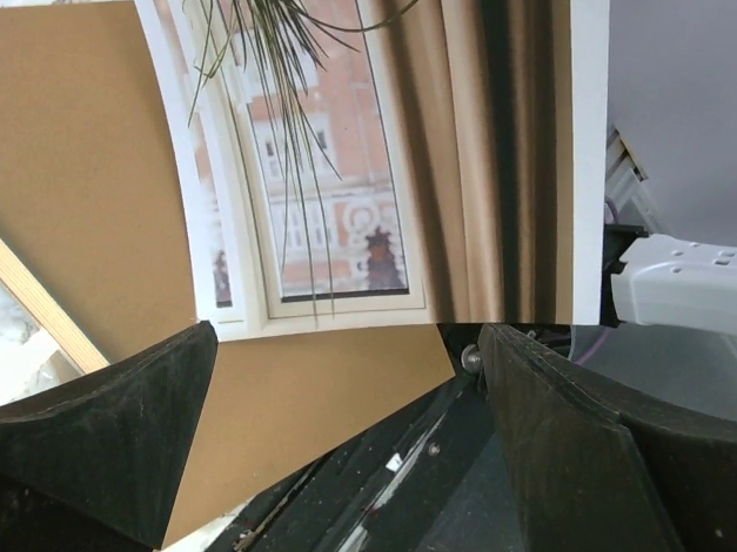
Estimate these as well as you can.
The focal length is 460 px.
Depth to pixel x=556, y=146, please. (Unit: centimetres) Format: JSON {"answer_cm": 25.8}
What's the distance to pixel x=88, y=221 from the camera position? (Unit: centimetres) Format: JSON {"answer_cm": 33.8}
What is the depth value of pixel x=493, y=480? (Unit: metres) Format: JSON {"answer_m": 0.463}
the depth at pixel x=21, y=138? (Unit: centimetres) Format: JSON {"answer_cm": 32.7}
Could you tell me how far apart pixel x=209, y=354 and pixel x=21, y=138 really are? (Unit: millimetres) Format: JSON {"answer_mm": 296}
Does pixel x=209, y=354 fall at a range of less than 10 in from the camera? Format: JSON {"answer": true}
